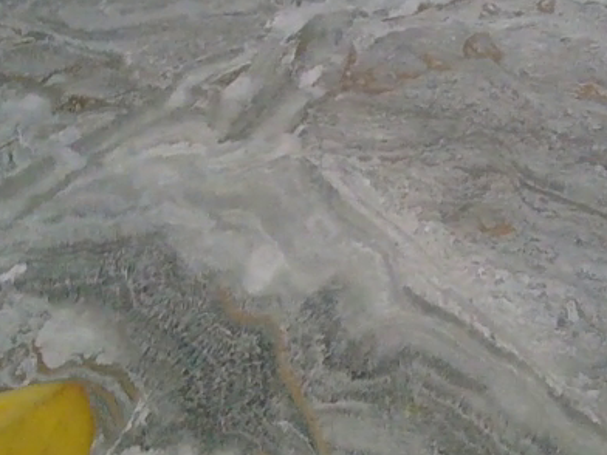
Query: the surface at (538, 395) or the surface at (147, 228) nearer to camera
Result: the surface at (538, 395)
Query: Work out how far the surface at (171, 376) is from the camera's viewpoint.
Result: 6.3in
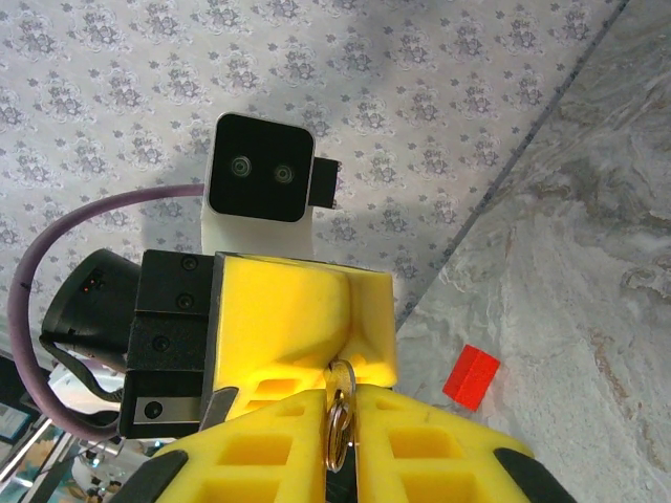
Query: the surface at (129, 72) or the surface at (413, 417) nearer to camera
Result: the surface at (413, 417)
Query: Work out how far the surface at (323, 105) is from the camera's viewpoint.
Result: 24.8in
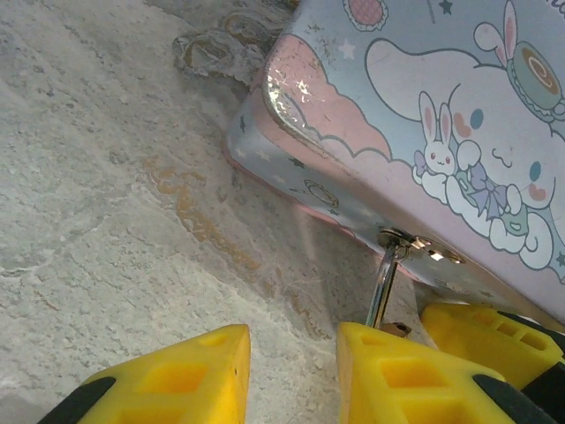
Query: the surface at (430, 122) or the surface at (189, 161) nearer to camera
Result: the surface at (430, 122)
Query: Work out how far the surface at (277, 378) is from the camera's viewpoint.
Result: 6.7in
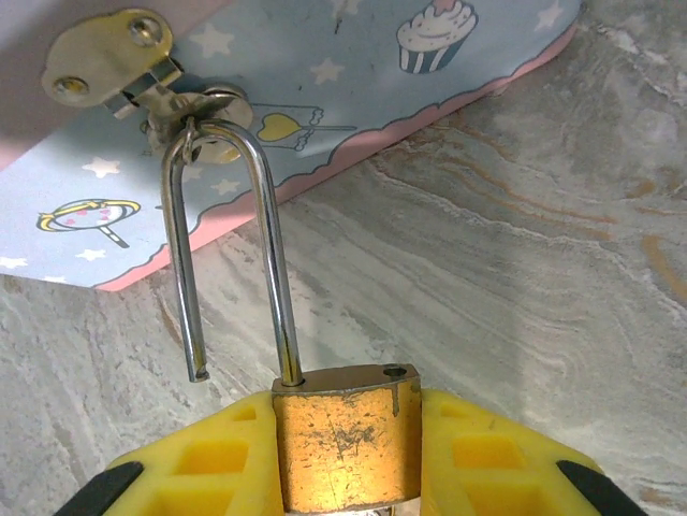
Query: Work out how far the surface at (634, 342) is from the camera's viewpoint.
Result: 3.3in
